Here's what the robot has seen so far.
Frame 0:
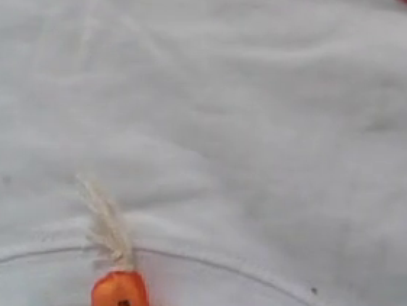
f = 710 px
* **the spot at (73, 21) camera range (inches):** 7.7
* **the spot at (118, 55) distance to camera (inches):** 7.8
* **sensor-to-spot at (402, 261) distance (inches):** 7.8
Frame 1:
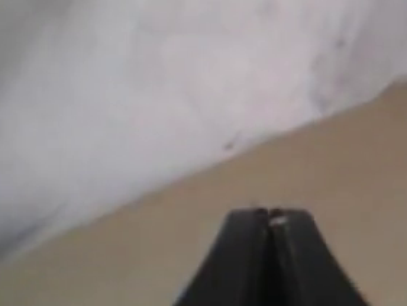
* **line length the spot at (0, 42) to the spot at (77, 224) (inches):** 2.2
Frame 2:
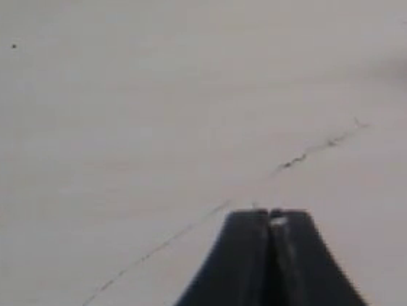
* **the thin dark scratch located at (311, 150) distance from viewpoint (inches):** 15.1
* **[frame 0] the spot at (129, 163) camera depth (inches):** 8.0
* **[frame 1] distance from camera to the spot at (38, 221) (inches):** 7.0
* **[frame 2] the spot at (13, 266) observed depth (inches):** 14.1
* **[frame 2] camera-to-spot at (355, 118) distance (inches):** 15.6
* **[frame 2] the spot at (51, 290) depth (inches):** 13.5
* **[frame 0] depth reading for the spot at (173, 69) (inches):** 7.7
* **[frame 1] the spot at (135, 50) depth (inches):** 6.7
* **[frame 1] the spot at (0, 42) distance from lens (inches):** 5.9
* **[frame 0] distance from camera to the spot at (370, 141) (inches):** 7.5
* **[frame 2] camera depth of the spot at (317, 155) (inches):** 14.9
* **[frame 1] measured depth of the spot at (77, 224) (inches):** 7.3
